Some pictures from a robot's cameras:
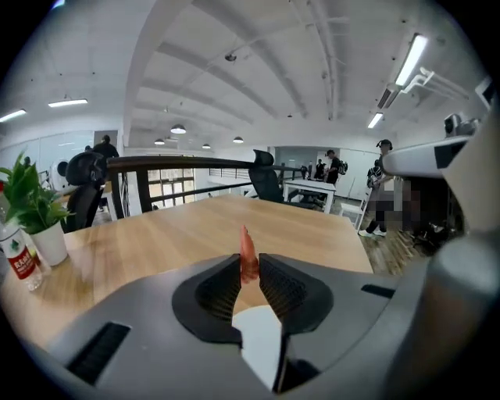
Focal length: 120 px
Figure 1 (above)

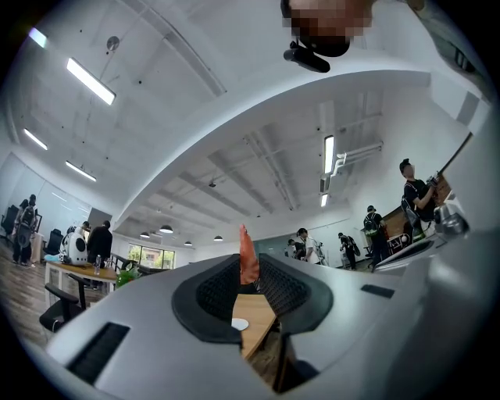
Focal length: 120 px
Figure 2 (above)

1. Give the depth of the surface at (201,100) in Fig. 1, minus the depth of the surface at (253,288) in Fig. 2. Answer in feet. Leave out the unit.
6.7
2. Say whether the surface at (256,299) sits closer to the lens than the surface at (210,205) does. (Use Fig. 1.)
yep
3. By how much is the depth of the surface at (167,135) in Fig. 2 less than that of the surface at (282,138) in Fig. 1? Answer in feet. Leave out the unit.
9.9
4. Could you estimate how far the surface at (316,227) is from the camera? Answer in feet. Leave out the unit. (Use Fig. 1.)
1.3
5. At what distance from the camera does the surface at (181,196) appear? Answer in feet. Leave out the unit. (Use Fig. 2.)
15.3
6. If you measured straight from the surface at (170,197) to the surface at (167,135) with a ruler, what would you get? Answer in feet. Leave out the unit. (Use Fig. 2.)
9.2
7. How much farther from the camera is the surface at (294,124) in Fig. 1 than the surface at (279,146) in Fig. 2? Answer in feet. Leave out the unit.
6.8
